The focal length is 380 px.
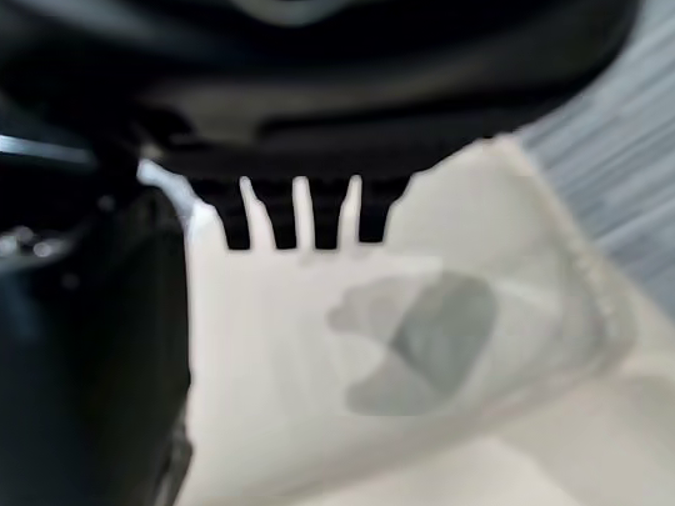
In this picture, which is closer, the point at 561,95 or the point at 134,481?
the point at 561,95

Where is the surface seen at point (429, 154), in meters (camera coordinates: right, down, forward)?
(0.017, -0.018, 0.070)

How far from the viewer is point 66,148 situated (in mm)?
58

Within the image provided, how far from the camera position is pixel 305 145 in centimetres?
7.0

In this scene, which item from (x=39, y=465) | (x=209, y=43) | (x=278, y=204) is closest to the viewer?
(x=209, y=43)

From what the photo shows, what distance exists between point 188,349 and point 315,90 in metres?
0.075

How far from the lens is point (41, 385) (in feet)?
0.218

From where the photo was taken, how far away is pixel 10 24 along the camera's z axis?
0.153 feet

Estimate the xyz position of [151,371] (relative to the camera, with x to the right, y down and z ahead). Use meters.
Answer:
(-0.041, 0.026, 0.083)

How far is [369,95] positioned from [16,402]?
84 mm

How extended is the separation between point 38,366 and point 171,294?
0.027 m

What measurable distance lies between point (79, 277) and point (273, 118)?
0.042m

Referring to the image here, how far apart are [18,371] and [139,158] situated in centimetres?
4.3

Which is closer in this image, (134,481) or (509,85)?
(509,85)

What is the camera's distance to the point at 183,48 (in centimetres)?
5.3

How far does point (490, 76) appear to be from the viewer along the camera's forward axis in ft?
0.205

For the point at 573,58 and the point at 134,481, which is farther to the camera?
the point at 134,481

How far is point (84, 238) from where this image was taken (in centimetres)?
6.0

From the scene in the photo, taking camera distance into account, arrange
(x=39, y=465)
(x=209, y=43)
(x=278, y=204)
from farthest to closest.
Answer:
1. (x=278, y=204)
2. (x=39, y=465)
3. (x=209, y=43)

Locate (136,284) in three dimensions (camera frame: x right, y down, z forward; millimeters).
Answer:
(-40, 6, 73)

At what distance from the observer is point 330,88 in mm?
59

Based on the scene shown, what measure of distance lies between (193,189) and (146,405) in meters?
0.057

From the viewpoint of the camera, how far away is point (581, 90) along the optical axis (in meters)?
0.065
